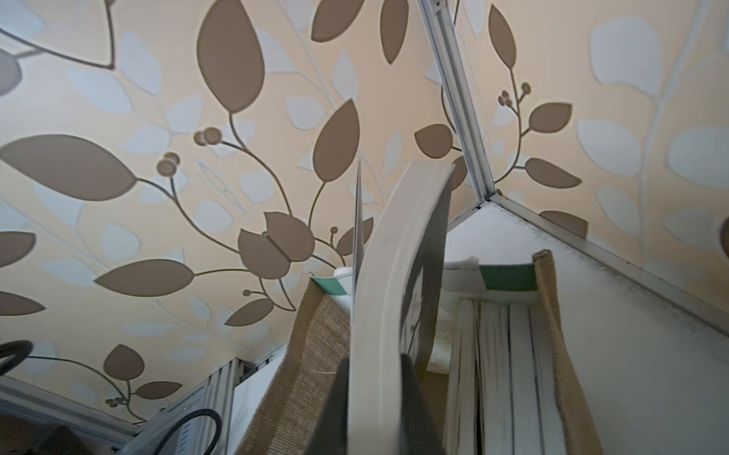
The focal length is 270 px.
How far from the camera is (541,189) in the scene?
1.591 feet

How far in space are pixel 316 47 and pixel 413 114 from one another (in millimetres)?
216

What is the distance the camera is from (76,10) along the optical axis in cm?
34.9

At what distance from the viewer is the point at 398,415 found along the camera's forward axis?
6.6 cm

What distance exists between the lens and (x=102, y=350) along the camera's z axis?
56.1cm

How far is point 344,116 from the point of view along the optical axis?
19.86 inches

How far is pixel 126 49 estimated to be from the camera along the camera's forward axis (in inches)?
14.88

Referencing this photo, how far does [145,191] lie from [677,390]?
76.8 cm

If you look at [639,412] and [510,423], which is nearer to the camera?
[510,423]

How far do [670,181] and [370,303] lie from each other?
0.395 m

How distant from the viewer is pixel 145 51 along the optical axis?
38.5 centimetres

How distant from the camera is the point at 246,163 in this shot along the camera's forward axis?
1.607 ft

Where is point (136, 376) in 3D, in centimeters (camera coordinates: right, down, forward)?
(-51.9, 31.7, 61.4)

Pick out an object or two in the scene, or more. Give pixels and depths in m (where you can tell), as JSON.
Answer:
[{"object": "canvas bag", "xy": [310, 340], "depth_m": 0.310}, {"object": "metal frame post", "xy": [458, 94], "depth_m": 0.522}, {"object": "white worktop", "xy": [618, 340], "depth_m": 0.334}, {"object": "dark-covered book", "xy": [392, 278]}]

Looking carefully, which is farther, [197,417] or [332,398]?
[197,417]

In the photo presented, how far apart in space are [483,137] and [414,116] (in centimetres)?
15.7

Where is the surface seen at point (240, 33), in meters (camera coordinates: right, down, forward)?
(-0.192, -0.280, 0.408)
